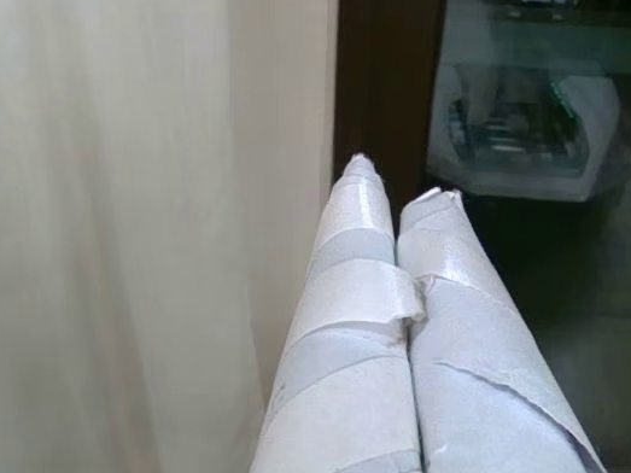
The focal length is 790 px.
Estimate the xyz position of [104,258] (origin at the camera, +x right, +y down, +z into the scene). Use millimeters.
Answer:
(-207, 24, 775)

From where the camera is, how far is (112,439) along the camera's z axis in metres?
0.903

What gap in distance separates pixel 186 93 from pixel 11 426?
379 mm

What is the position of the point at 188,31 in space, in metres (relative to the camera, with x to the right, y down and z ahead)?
(-0.102, -0.163, 0.647)

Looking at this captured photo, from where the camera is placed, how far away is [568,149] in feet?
3.125

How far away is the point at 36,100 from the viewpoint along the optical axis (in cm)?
63.7

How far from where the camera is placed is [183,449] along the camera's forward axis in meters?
0.994

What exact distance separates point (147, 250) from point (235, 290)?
0.110 meters

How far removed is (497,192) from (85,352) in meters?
0.534

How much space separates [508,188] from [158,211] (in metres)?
0.462

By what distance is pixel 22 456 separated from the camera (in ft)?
2.647

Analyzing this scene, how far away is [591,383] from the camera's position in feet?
3.996

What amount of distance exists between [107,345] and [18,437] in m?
0.127

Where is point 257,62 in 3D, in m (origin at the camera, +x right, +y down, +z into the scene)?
(-0.055, -0.164, 0.765)

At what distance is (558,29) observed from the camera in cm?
85.7

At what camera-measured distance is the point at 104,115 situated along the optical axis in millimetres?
687

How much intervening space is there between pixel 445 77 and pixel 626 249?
0.365 m

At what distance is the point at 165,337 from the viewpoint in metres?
0.864

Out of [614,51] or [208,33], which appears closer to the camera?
[208,33]
